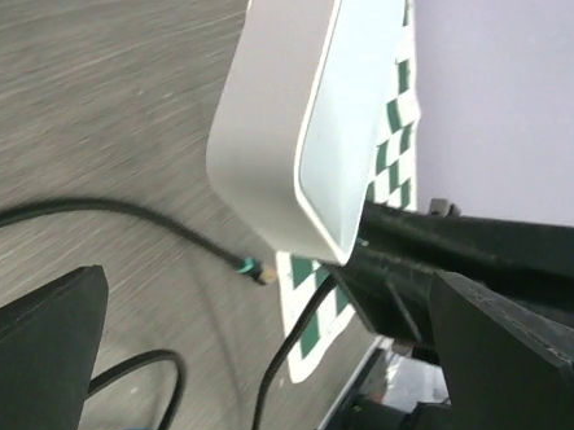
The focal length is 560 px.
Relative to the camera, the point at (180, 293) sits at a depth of 14.3 in.
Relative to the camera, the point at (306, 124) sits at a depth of 4.7 in.
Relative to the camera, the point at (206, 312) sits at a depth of 15.3 in.
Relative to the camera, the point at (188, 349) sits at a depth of 14.8 in.
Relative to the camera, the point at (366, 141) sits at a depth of 6.9 in.
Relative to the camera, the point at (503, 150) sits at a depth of 28.1 in.
